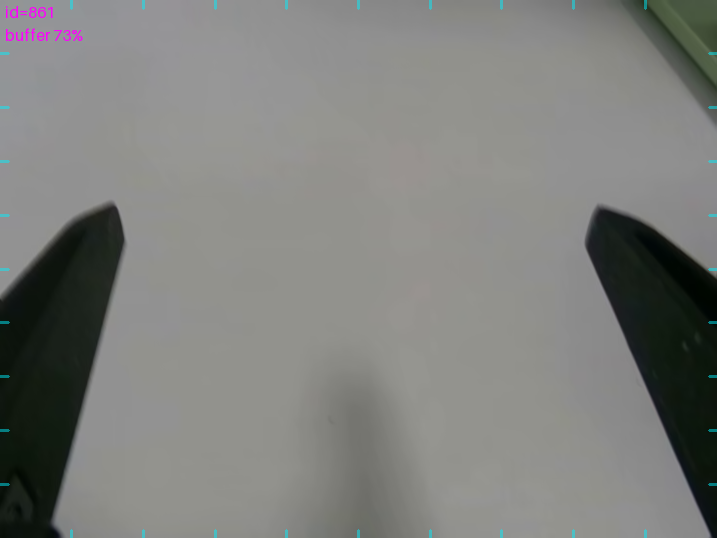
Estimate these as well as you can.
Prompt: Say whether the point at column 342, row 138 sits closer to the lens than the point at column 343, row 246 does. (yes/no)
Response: No

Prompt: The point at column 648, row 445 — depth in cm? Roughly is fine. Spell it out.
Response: Twenty centimetres

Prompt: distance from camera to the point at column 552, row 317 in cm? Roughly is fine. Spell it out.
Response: Twenty-three centimetres

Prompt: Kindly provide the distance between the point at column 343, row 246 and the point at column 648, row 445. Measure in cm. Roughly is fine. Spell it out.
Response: Twelve centimetres

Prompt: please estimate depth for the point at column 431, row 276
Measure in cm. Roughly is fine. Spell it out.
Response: Twenty-four centimetres

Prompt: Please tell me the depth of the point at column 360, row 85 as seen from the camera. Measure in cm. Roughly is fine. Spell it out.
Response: Thirty-three centimetres

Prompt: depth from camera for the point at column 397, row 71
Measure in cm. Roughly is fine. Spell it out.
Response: Thirty-four centimetres

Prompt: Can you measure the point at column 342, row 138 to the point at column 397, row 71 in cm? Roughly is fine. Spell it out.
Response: Seven centimetres

